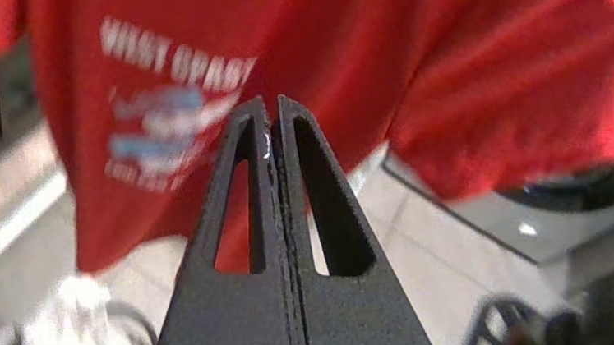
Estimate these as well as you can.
what is distance of the spot at pixel [236, 30] to the camera
1: 161cm 2: 42cm 3: 82cm
Answer:
2: 42cm
The spot at pixel [468, 55] and the spot at pixel [142, 149]: how much farther off is the second one?
1: 14cm 2: 28cm
Answer:
1: 14cm
Judging by depth only, is the spot at pixel [64, 11] nearer to the viewer than the spot at pixel [455, 3]?
1: Yes 2: No
Answer:
2: No
